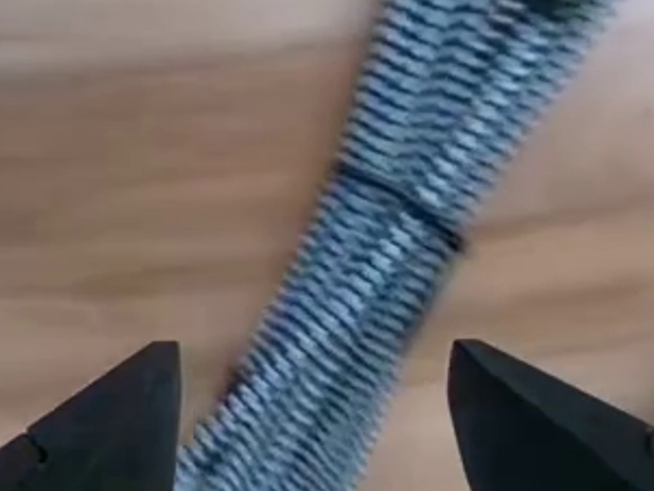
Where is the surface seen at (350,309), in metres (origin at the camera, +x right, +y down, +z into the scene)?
(0.004, 0.011, 0.119)

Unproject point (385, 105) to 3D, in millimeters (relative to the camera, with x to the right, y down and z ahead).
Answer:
(9, -21, 109)

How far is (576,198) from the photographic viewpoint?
0.129 m

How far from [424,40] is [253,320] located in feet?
0.175

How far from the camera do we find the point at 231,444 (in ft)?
0.400

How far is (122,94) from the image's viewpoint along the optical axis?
101 millimetres

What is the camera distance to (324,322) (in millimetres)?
118

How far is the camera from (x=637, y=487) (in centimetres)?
6.5

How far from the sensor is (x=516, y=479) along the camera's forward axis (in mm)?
87

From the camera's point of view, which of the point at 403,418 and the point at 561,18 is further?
the point at 403,418

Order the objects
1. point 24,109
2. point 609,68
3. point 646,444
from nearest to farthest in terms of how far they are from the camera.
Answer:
point 646,444, point 24,109, point 609,68

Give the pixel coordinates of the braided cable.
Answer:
(387, 268)

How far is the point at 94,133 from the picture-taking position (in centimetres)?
10.2

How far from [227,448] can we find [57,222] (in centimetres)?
4.9

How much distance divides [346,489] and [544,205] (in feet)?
0.209

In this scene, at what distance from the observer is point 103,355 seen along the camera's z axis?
0.382 feet

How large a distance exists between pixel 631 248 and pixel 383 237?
0.051 m

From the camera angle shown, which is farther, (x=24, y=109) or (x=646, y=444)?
(x=24, y=109)
